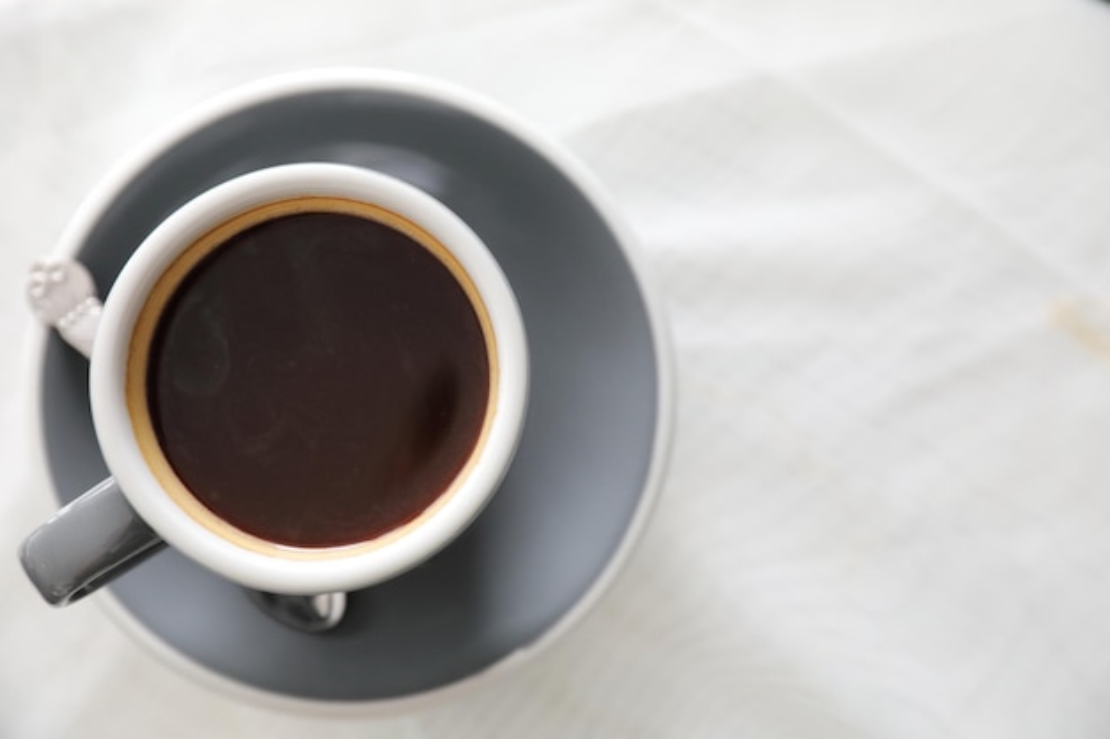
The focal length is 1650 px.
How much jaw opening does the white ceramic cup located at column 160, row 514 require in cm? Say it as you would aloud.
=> Eight centimetres
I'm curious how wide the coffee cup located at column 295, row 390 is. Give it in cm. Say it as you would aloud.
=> Nine centimetres
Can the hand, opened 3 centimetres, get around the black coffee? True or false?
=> False
